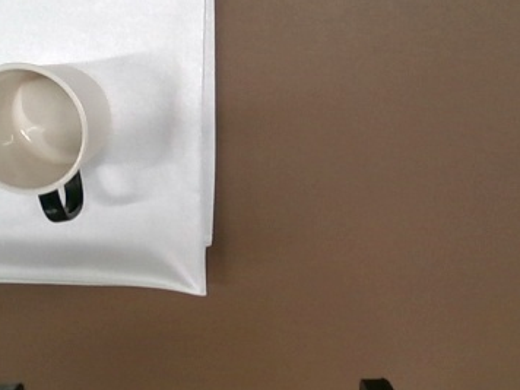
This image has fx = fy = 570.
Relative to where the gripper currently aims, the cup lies 16 cm left and 8 cm up.
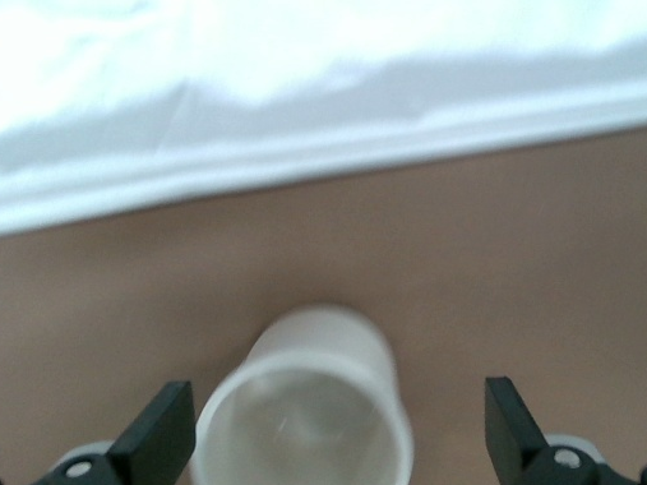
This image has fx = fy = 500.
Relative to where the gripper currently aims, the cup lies 3 cm left and 9 cm down.
